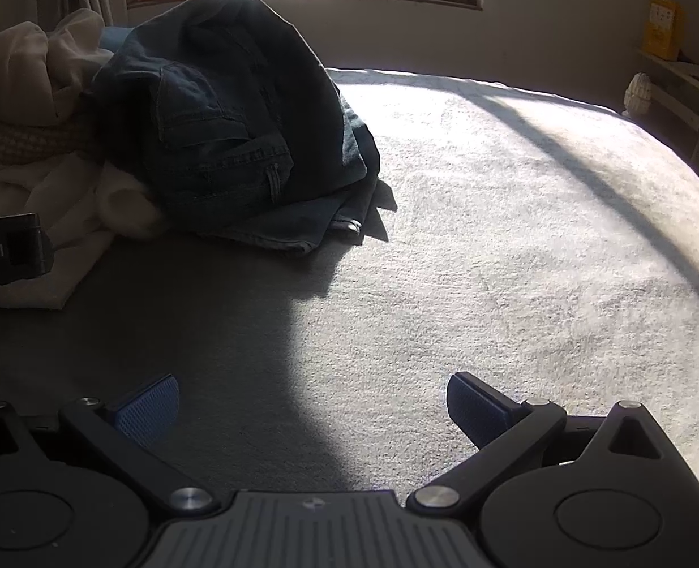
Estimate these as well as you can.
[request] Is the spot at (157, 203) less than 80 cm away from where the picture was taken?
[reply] yes
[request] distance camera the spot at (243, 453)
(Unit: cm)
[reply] 28 cm from the camera.
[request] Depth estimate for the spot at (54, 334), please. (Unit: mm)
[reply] 331 mm or so.
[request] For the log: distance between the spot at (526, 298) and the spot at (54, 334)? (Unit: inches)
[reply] They're about 18 in apart.
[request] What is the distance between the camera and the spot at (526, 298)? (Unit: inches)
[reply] Approximately 16 in.
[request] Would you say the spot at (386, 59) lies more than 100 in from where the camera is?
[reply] no
